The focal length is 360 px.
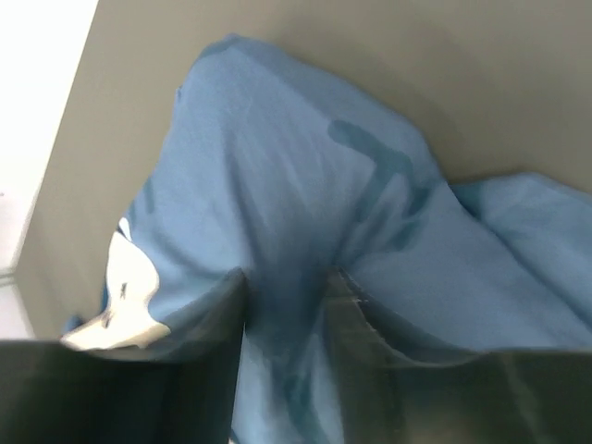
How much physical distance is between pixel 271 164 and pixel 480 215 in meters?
0.094

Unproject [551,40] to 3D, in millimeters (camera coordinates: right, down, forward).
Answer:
(101, -75, 142)

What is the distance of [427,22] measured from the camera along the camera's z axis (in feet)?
0.560

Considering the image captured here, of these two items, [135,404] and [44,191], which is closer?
[135,404]

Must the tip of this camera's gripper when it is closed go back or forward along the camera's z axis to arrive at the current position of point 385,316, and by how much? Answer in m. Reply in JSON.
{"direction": "back", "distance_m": 0.057}

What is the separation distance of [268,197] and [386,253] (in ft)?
0.161

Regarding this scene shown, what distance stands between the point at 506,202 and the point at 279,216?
0.097 metres

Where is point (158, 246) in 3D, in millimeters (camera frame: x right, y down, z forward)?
(-68, 9, 173)

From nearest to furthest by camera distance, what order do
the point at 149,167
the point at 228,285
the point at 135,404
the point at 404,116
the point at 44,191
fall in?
the point at 135,404 → the point at 228,285 → the point at 404,116 → the point at 149,167 → the point at 44,191

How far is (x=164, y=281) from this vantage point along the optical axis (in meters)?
0.171

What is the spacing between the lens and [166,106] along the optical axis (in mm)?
313

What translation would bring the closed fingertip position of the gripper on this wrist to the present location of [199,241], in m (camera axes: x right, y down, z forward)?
(-0.039, -0.014, 0.003)

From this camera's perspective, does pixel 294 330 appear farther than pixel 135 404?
Yes

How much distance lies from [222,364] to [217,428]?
1.5 centimetres

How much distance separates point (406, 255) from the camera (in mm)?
136

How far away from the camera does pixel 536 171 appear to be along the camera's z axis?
15.0 cm

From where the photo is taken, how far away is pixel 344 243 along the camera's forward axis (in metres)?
0.132

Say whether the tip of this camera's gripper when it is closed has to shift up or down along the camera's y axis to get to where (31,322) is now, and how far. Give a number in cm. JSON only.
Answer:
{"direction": "down", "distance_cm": 18.4}

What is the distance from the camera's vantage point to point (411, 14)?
6.89 inches

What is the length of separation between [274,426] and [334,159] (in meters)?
0.102

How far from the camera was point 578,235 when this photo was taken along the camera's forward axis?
5.46 inches

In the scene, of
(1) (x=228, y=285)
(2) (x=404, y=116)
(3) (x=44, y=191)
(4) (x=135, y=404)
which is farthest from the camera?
(3) (x=44, y=191)

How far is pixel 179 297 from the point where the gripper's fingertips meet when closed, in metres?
0.054

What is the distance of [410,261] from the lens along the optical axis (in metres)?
0.135

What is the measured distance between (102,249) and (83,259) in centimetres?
7.3

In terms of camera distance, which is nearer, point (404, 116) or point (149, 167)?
point (404, 116)

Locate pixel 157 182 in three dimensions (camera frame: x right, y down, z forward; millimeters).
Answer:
(-69, -22, 175)
